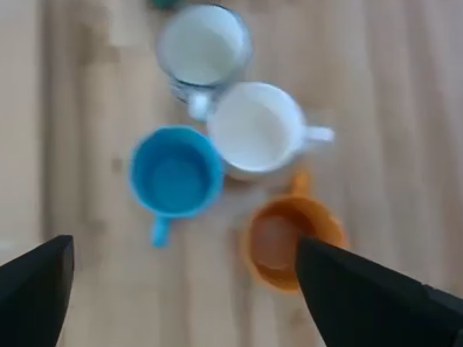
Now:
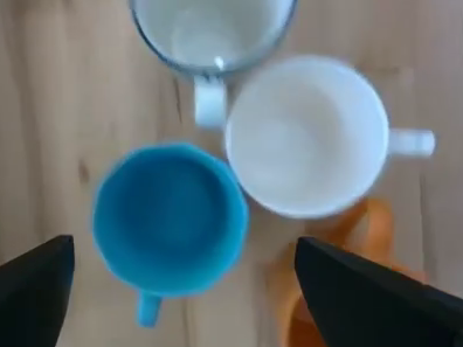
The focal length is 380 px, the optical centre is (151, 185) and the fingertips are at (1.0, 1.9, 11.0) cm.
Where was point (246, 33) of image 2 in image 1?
[219, 65]
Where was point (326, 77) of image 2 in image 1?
[266, 94]
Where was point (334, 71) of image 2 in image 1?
[270, 89]
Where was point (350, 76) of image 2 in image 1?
[278, 92]
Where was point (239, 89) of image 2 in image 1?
[218, 100]
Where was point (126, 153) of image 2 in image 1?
[148, 133]
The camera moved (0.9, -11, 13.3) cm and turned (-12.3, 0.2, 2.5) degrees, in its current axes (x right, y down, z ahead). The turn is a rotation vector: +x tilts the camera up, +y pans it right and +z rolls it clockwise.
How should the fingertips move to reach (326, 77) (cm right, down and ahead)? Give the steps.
Same point in image 1: (266, 94)
Lens distortion: small
Corrected for the turn = (266, 94) rotated by (12.3, -0.2, -2.5) degrees = (268, -4)
Disparity in y = -4 − 77 = -81 px
Pixels from centre = -4 − 185 = -189 px
Depth = (focal length × move down − pixels from centre × move ahead) ÷ disparity = (380 × (-11) − (-189) × 13.3) ÷ (-81) = (-4180 − (-2513.7)) ÷ (-81) = -1666.3 ÷ (-81) = 20.6 cm
Right of the camera = (x − centre x) × depth ÷ focal length = (326 − 151) × 20.6 ÷ 380 = 9.5 cm
Down from the camera = (y − centre y) × depth ÷ focal length = (77 − 185) × 20.6 ÷ 380 = -5.9 cm
Offset = (right, down, depth) − fingertips = (9.5, -5.9, 20.6) − (1.0, 1.9, 11.0) = (8.5, -7.8, 9.6) cm
Between the fingers? no
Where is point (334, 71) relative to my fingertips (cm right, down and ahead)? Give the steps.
Same point in image 1: (270, 89)
Lens distortion: small
Corrected for the turn = (270, 89) rotated by (12.3, -0.2, -2.5) degrees = (272, -10)
Disparity in y = -10 − 71 = -81 px
Pixels from centre = -10 − 185 = -195 px
Depth = (focal length × move down − pixels from centre × move ahead) ÷ disparity = (380 × (-11) − (-195) × 13.3) ÷ (-81) = (-4180 − (-2593.5)) ÷ (-81) = -1586.5 ÷ (-81) = 19.6 cm
Right of the camera ≈ 9.6 cm
Down from the camera ≈ -5.9 cm
Offset = (right, down, depth) − fingertips = (9.6, -5.9, 19.6) − (1.0, 1.9, 11.0) = (8.6, -7.8, 8.6) cm
Between the fingers? no
